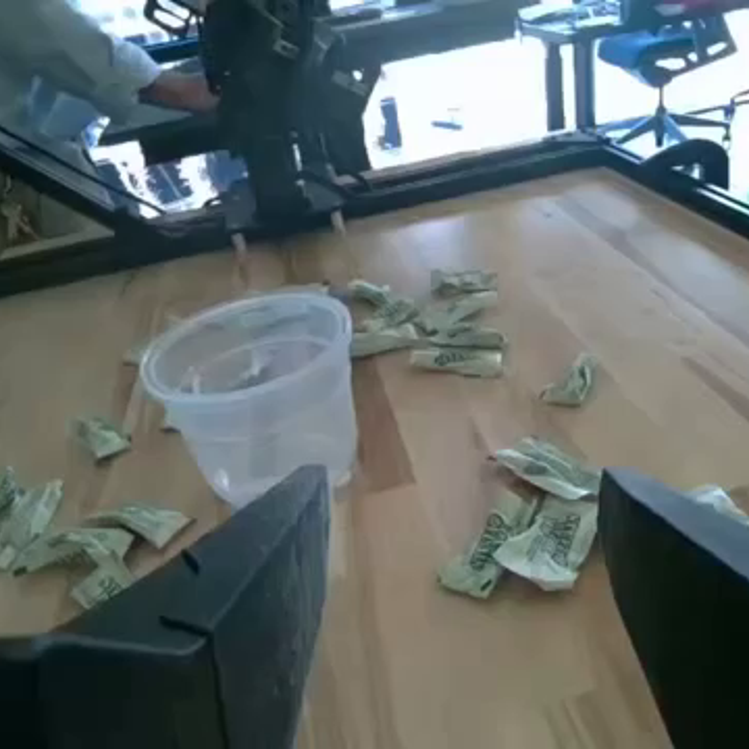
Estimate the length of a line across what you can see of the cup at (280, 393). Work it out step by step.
True size ~ 8.8 cm
Edge pixels: (165, 420), (349, 378)
Size in the image = sqrt((349 - 165)**2 + (420 - 378)**2) = 189 px
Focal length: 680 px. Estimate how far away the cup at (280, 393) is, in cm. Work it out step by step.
Distance from the camera = focal length * true size / size in the image = 680 * 8.8 / 189 = 31.7 cm
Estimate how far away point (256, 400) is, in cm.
29.8
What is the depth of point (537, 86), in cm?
305.7
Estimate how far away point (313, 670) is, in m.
0.270
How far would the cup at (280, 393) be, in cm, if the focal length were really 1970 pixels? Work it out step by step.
Distance from the camera = focal length * true size / size in the image = 1970 * 8.8 / 189 = 91.7 cm
